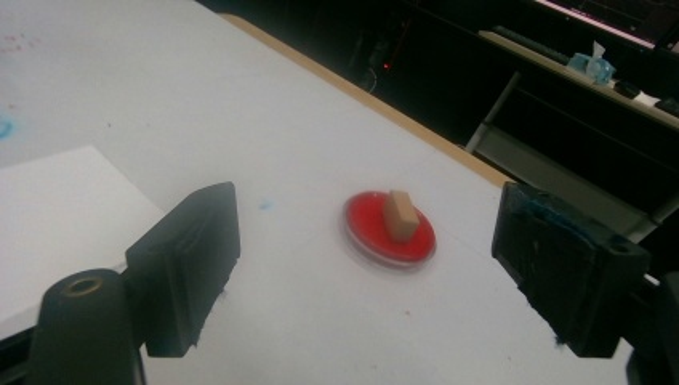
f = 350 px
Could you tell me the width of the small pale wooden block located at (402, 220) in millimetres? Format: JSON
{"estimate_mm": 26}
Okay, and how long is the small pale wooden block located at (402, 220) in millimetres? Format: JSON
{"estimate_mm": 38}
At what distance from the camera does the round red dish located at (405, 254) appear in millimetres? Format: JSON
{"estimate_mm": 254}
